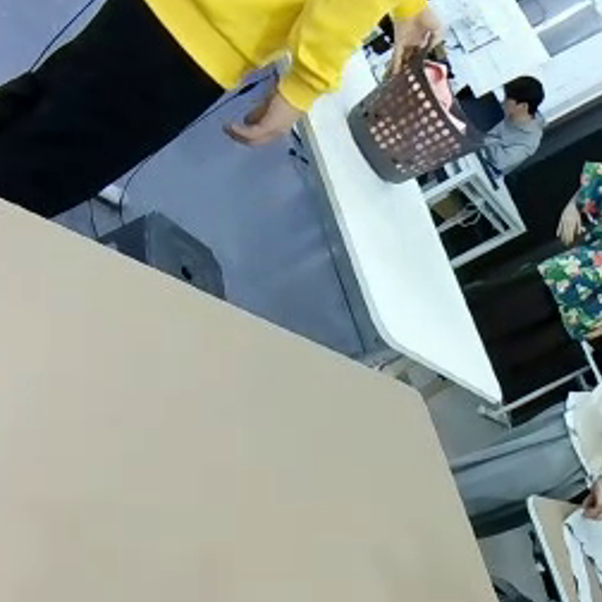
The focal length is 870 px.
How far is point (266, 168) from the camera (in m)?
3.325
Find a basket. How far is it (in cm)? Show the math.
Pixel: (404, 127)
Edge pixels: (378, 86), (438, 167)
Span in pixels = sqrt((438 - 378)^2 + (167 - 86)^2) = 101 px
Real span: about 20.5 cm
Distance from the camera = focal length * real span / span in pixels = 870 * 20.5 / 101 = 176.6 cm
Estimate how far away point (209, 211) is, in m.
2.745
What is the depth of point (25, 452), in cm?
55.6
